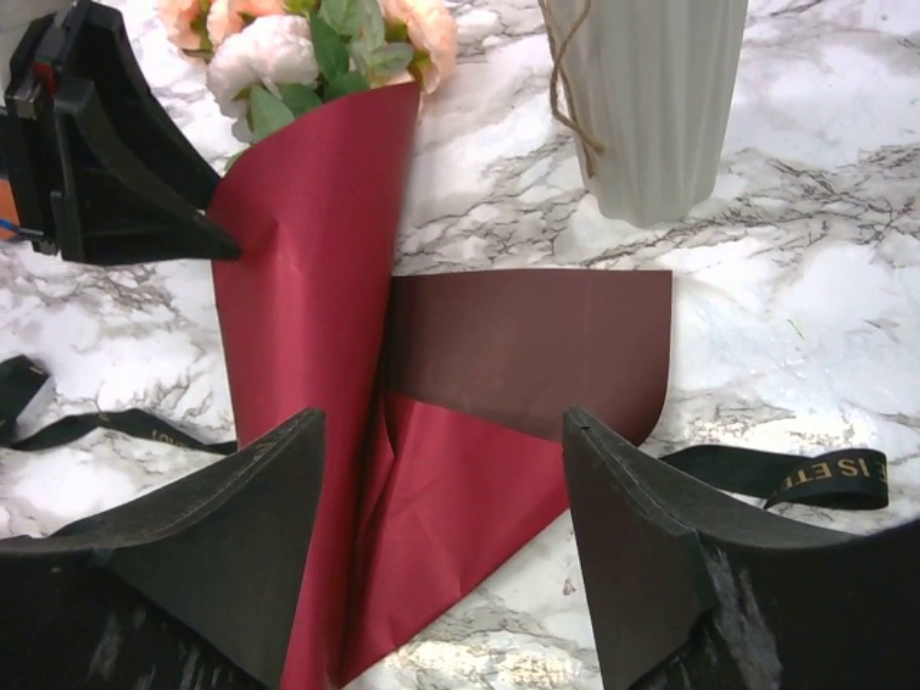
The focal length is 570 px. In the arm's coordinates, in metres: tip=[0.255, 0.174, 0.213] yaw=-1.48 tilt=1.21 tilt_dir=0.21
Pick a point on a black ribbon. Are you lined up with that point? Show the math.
Black ribbon: at (848, 480)
Where the gripper would land if lowered vertically: (565, 483)
Gap right in the picture ≈ 0.135 m
Gap up in the picture ≈ -0.007 m
Picture right, in the arm's axes = (cos(yaw), sin(yaw)) = (cos(-1.48), sin(-1.48)) = (0.091, -0.996)
Picture up, in the arm's axes = (-sin(yaw), cos(yaw)) = (0.996, 0.091)
Move = gap right * picture right + gap up * picture up = 0.135 * (0.091, -0.996) + (-0.007) * (0.996, 0.091) = (0.005, -0.135) m
Goal = tip + move = (0.255, 0.174) + (0.005, -0.135) = (0.260, 0.039) m
Distance to move = sqrt(0.005^2 + (-0.135)^2) = 0.135 m
Lined up (within 0.02 m)? 0.135 >= 0.02, so no
